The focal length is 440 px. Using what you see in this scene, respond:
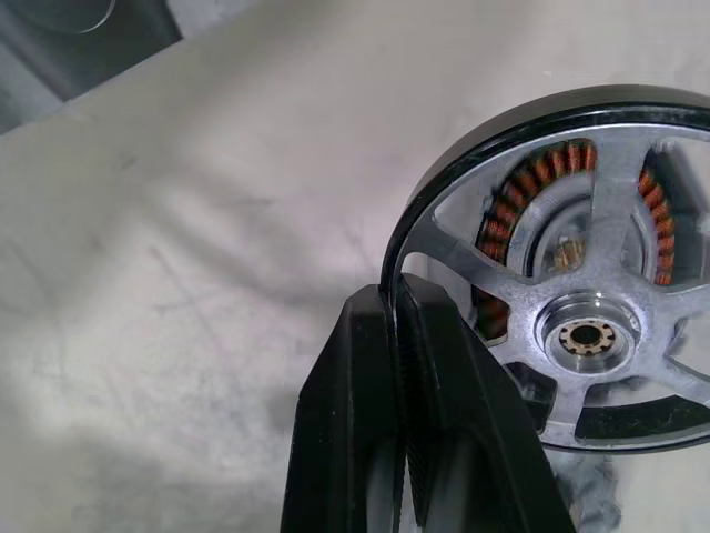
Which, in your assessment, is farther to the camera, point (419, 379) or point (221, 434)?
point (221, 434)

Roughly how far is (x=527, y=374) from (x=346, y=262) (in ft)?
0.233

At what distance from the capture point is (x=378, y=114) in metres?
0.141

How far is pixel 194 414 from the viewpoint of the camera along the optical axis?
153 mm

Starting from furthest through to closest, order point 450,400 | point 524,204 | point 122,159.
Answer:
point 122,159, point 524,204, point 450,400

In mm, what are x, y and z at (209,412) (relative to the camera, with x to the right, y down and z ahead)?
(-49, 52, 155)

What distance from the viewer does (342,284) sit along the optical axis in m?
0.153

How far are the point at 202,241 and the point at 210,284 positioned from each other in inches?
0.58

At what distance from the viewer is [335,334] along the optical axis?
2.96 inches

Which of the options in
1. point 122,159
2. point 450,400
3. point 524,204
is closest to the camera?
point 450,400

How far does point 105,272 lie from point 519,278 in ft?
0.402

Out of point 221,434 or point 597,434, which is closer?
point 597,434

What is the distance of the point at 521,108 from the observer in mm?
76

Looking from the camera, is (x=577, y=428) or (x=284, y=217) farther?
(x=284, y=217)

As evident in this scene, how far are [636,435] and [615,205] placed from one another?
60 millimetres

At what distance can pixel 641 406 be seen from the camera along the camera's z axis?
0.103 m

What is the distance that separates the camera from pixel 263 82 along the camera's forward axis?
0.443 ft

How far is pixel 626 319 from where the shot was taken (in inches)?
3.36

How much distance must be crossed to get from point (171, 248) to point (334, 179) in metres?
0.057

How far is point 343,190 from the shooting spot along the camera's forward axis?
145 mm

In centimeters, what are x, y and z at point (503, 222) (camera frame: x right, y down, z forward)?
(3.4, -1.0, 9.7)

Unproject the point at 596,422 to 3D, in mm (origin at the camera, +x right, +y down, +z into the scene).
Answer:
(60, 37, 105)

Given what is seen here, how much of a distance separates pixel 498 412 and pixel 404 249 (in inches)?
1.47
